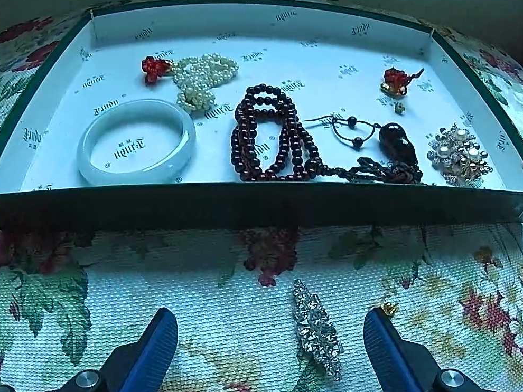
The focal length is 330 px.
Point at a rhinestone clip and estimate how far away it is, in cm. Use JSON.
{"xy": [316, 337], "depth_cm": 12.6}
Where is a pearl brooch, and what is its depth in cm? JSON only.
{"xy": [459, 154], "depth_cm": 18.1}
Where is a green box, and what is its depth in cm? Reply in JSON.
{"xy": [261, 210], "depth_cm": 14.0}
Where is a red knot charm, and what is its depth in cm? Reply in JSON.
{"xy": [395, 80], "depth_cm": 21.7}
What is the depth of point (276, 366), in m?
0.123
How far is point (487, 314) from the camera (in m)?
0.142
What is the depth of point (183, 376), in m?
0.116
